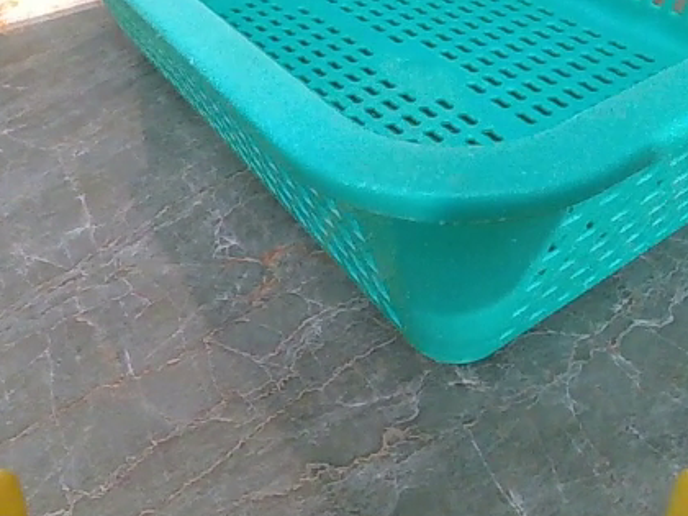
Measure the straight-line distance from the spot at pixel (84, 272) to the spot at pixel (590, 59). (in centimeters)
about 23.5 centimeters
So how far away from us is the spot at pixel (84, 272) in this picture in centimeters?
about 23.5 centimeters
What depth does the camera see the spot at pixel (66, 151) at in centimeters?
about 29.0 centimeters
